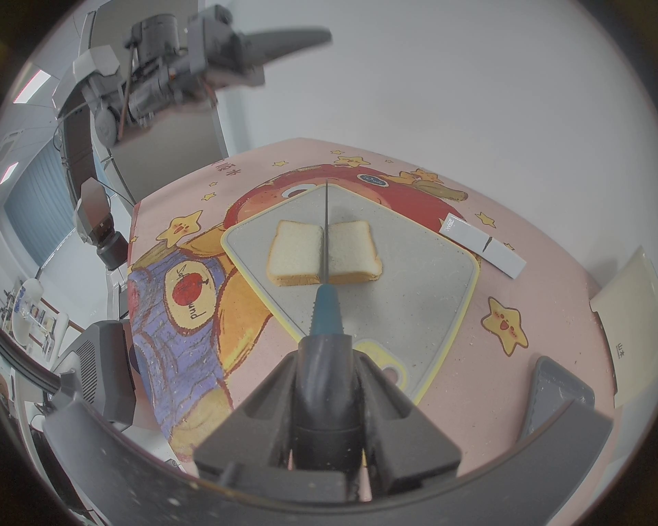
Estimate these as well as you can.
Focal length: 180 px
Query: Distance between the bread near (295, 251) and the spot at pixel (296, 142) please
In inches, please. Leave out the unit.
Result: 21.0
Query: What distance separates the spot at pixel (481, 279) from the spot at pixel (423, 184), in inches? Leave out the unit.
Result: 9.1
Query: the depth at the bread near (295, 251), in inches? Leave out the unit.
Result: 6.6
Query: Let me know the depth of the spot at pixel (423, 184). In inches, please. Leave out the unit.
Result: 12.3
